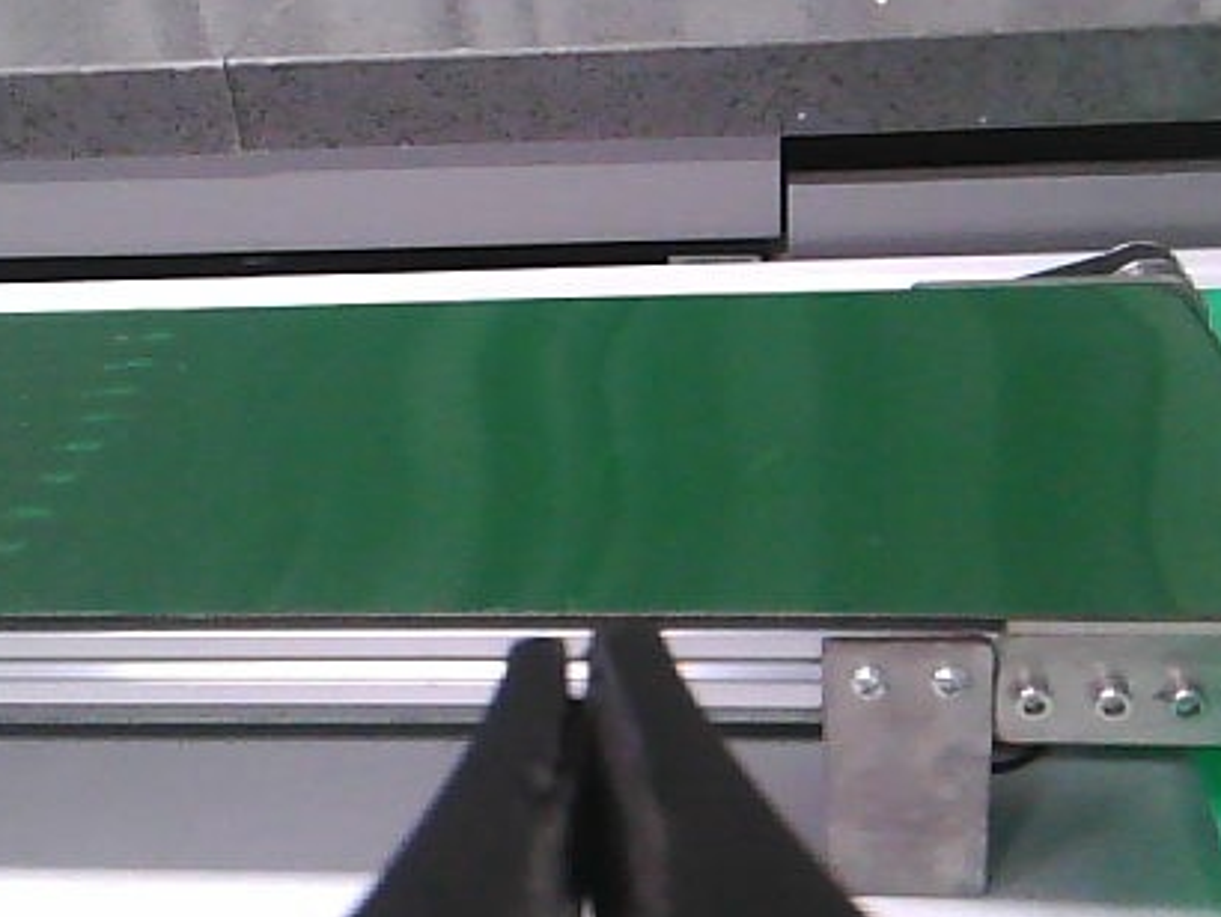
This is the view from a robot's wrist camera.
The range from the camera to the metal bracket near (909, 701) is 0.30 metres.
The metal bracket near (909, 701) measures 0.03 metres across.
